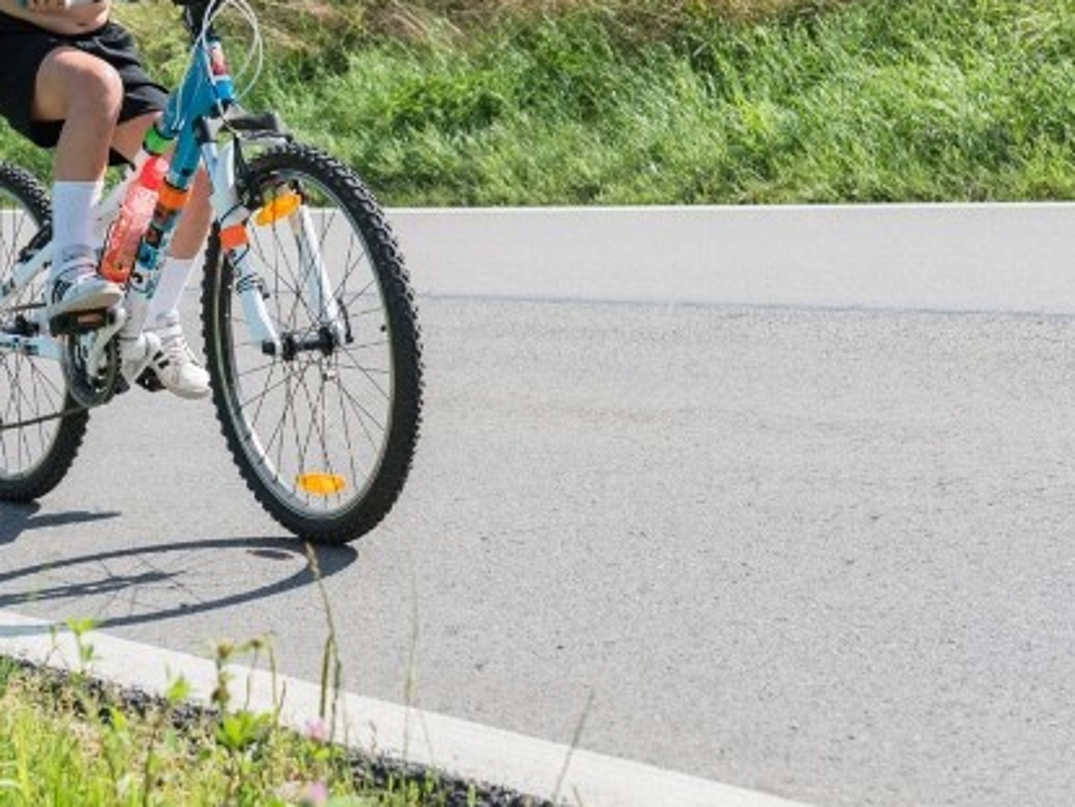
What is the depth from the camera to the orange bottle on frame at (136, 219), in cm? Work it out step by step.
Edge pixels: (153, 155), (110, 281)
Real size across the line of sight ≈ 33.4 cm
Size in the image = sqrt((153 - 110)^2 + (281 - 155)^2) = 133 px
Focal length ≈ 2400 px
Depth = focal length * real size / size in the image = 2400 * 33.4 / 133 = 602.7 cm
